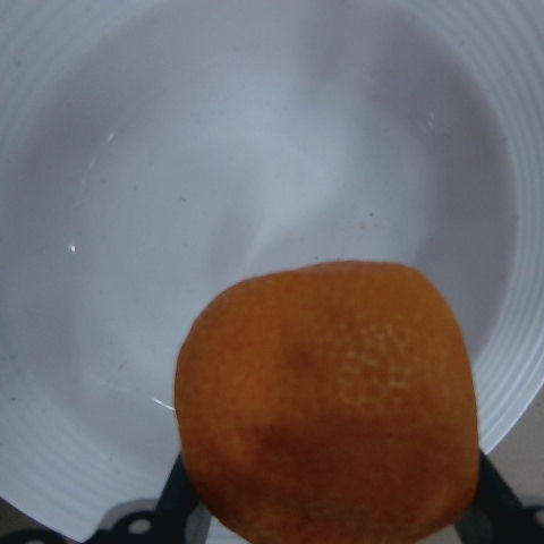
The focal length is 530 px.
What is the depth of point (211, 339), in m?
0.126
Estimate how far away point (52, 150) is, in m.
0.146
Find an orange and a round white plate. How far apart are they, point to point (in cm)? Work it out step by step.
Orange: at (324, 393), depth ≈ 11.5 cm
Round white plate: at (128, 158), depth ≈ 16.1 cm
Gap across the image ≈ 8.4 cm
Depth gap = 16.1 - 11.5 = 4.6 cm
Total distance = √(gap across the image² + depth gap²) = √(8.4² + 4.6²) = 9.6 cm
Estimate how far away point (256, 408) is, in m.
0.117
